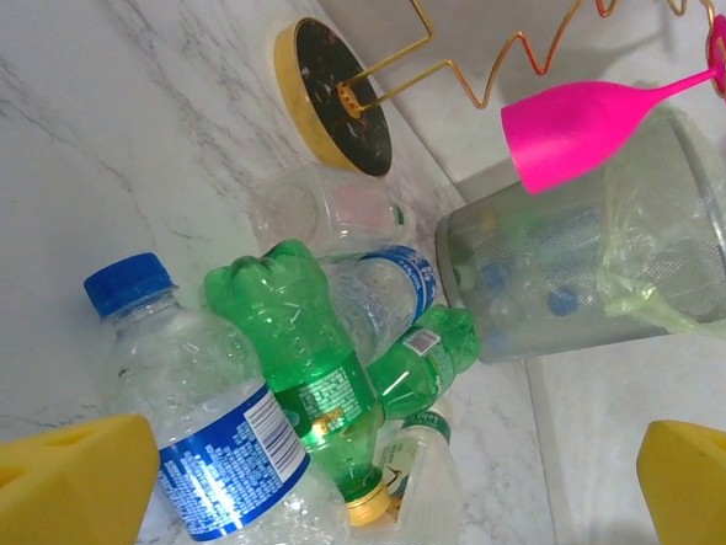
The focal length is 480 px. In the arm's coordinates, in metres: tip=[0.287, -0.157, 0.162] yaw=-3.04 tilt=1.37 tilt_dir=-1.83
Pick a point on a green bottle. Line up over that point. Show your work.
Green bottle: at (308, 357)
Where the gripper would land: (3, 517)
Offset right in the picture ≈ 0.078 m
Offset up in the picture ≈ 0.084 m
Picture right, in the arm's axes = (cos(yaw), sin(yaw)) = (cos(-3.04), sin(-3.04)) = (-0.995, -0.101)
Picture up, in the arm's axes = (-sin(yaw), cos(yaw)) = (0.101, -0.995)
Move = offset right × picture right + offset up × picture up = 0.078 × (-0.995, -0.101) + 0.084 × (0.101, -0.995) = (-0.069, -0.091) m
Target = tip + move = (0.287, -0.157) + (-0.069, -0.091) = (0.218, -0.248) m
Distance to move = √((-0.069)² + (-0.091)²) = 0.114 m
Lined up to begin with (within 0.02 m)? 0.114 ≥ 0.02, so no
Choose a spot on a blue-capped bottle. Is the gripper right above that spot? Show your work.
Blue-capped bottle: at (185, 394)
Where the gripper would land: (3, 517)
Offset right in the picture ≈ 0.022 m
Offset up in the picture ≈ 0.043 m
Picture right, in the arm's axes = (cos(yaw), sin(yaw)) = (cos(-3.04), sin(-3.04)) = (-0.995, -0.101)
Picture up, in the arm's axes = (-sin(yaw), cos(yaw)) = (0.101, -0.995)
Move = offset right × picture right + offset up × picture up = 0.022 × (-0.995, -0.101) + 0.043 × (0.101, -0.995) = (-0.018, -0.045) m
Target = tip + move = (0.287, -0.157) + (-0.018, -0.045) = (0.269, -0.202) m
Distance to move = √((-0.018)² + (-0.045)²) = 0.048 m
Lined up (within 0.02 m)? 0.048 ≥ 0.02, so no
